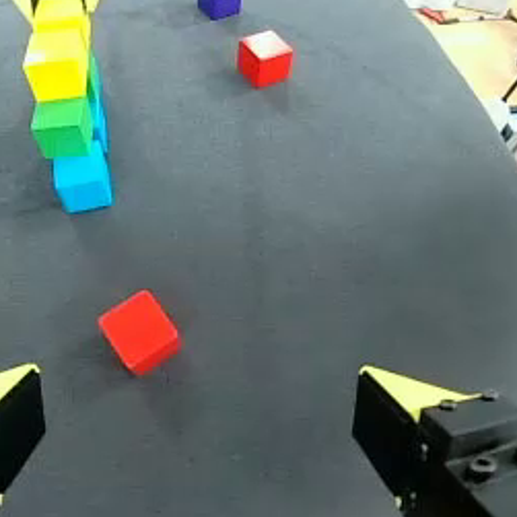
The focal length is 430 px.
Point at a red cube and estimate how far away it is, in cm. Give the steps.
Location: (139, 328)
Edge pixels: (120, 302), (159, 361)
Size in the image = √((159 - 120)² + (361 - 302)²) = 71 px
Actual size ≈ 3.5 cm
Depth = focal length × actual size / size in the image = 430 × 3.5 / 71 = 21.2 cm
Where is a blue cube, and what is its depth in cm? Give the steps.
Location: (83, 184)
Edge pixels: (75, 157), (92, 208)
Size in the image = √((92 - 75)² + (208 - 157)²) = 54 px
Actual size ≈ 3.3 cm
Depth = focal length × actual size / size in the image = 430 × 3.3 / 54 = 26.3 cm
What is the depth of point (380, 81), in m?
0.334
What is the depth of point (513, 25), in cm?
170.8
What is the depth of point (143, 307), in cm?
21.0
